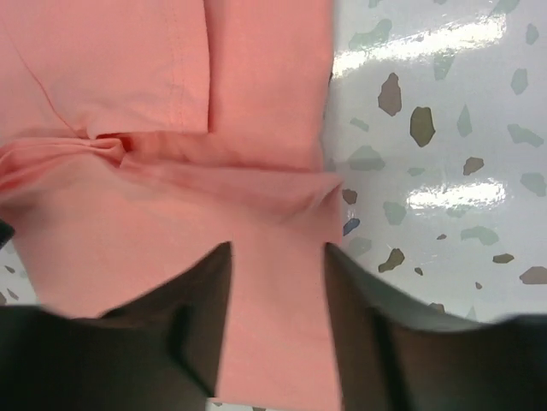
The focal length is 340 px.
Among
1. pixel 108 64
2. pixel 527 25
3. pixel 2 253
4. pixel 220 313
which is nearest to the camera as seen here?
pixel 220 313

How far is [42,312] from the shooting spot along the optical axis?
0.110 feet

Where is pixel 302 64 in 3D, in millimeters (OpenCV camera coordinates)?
(12, -78, 178)

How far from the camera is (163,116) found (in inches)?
8.06

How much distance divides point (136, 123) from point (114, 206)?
59mm

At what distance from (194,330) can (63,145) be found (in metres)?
0.204

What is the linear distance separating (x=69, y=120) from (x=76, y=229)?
7.5cm

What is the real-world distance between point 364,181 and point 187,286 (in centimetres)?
13.0

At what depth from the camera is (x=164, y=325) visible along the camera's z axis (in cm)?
6.2

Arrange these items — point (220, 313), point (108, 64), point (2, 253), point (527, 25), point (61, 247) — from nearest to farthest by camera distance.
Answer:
1. point (220, 313)
2. point (527, 25)
3. point (108, 64)
4. point (61, 247)
5. point (2, 253)

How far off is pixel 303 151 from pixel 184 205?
0.083 m

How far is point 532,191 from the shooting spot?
0.568ft

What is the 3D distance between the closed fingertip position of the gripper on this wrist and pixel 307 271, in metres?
0.073

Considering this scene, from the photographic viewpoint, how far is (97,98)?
0.215 metres

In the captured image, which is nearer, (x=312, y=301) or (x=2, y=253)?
(x=312, y=301)

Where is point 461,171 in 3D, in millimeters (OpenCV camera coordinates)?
(97, -21, 178)

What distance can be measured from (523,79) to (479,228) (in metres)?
0.078

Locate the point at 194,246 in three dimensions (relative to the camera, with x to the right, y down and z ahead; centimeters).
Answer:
(-5.7, 2.3, 22.3)

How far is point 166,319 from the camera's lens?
67mm

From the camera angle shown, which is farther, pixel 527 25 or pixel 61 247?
pixel 61 247

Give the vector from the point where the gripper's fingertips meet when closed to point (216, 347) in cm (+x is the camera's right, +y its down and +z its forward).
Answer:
(-1.7, 2.1, -5.3)

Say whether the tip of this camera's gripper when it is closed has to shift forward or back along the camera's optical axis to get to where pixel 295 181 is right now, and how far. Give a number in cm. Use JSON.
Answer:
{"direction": "forward", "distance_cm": 4.1}

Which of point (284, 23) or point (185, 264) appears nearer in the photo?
point (284, 23)

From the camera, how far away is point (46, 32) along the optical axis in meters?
0.209

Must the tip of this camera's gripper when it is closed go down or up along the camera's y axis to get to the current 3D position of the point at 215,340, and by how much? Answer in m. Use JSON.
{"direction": "down", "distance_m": 0.019}

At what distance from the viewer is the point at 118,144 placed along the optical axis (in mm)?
216

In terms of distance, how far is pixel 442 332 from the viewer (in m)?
0.043
